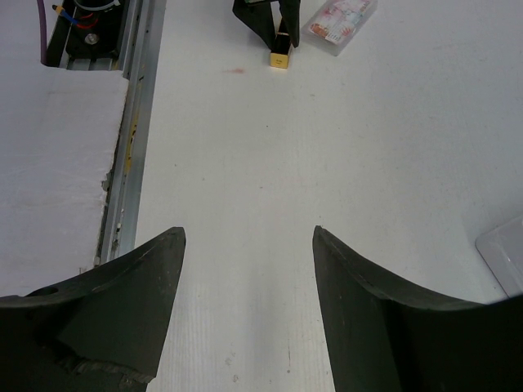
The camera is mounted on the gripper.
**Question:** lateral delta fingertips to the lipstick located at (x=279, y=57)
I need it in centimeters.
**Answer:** 2.7 to the right

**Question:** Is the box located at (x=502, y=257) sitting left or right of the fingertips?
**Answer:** right

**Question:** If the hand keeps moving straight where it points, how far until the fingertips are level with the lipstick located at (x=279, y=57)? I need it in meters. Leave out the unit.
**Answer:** 0.322

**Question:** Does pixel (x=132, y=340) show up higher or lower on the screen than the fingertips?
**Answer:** lower

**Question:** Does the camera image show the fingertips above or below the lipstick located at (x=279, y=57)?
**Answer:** below

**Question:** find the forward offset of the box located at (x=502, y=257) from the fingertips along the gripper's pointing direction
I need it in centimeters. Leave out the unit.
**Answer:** 6.8

